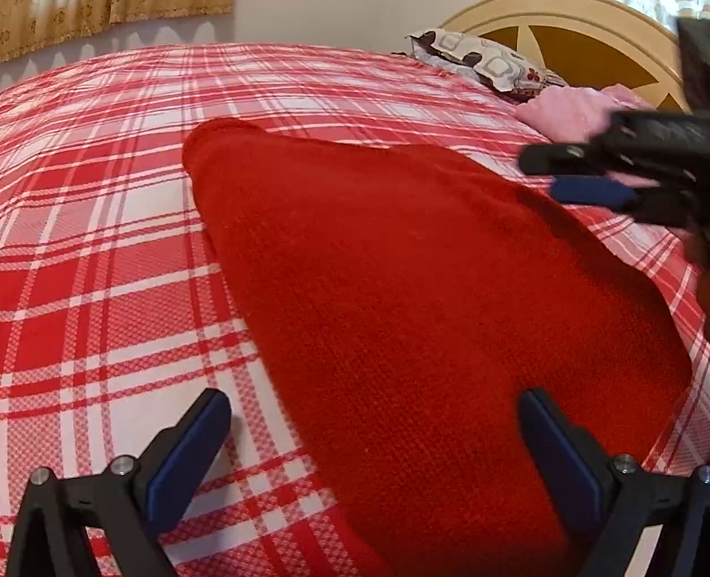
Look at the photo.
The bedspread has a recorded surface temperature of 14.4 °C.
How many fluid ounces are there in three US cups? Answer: Three US cups are equal to 24 US fluid ounces.
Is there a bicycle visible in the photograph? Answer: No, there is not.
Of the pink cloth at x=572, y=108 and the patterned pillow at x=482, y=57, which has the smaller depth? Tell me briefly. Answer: Looks like the pink cloth.
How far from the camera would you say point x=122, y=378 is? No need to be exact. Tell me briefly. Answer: Roughly 11cm.
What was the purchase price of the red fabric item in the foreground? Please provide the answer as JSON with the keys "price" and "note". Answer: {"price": null, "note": "The price cannot be determined from the photograph."}
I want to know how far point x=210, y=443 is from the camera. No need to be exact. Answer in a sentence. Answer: The camera is 9cm from point x=210, y=443.
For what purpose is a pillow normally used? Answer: Supporting the head during sleep
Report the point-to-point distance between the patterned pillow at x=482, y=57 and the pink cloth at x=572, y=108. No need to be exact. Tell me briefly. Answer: Approximately 41cm.
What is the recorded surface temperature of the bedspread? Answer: 14.4 °C
